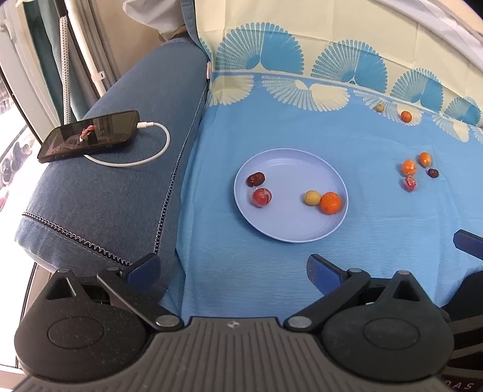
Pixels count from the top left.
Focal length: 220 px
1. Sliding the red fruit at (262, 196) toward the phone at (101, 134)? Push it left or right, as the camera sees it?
left
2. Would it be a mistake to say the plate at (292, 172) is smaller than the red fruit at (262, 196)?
yes
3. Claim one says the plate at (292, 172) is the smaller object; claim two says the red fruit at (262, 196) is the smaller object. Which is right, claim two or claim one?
claim two
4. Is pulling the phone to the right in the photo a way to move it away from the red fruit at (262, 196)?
no
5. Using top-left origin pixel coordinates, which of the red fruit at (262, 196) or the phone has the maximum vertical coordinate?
the red fruit
